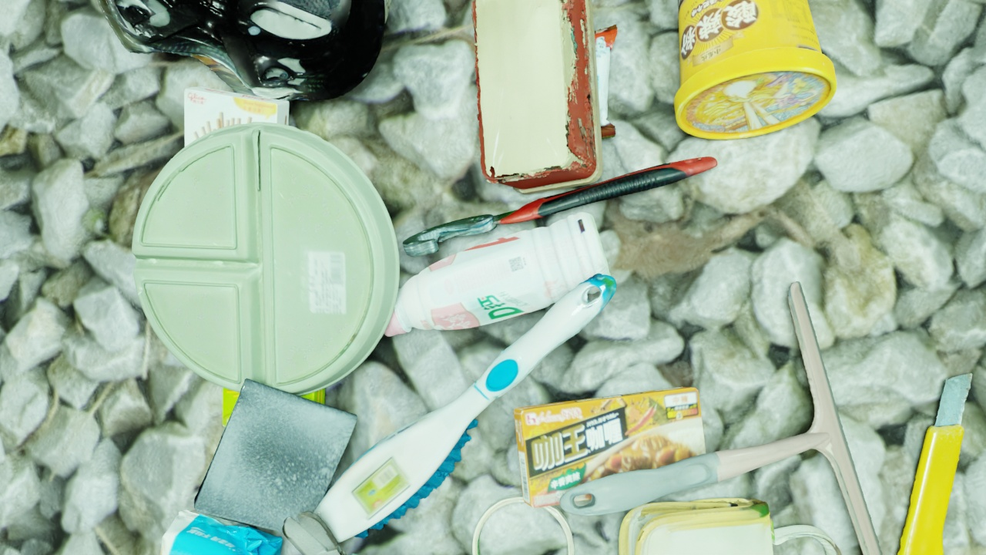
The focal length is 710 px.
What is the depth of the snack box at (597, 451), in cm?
56.6
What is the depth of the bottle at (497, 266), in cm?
59.3
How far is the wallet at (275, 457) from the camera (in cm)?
58.3
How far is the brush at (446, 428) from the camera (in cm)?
56.4
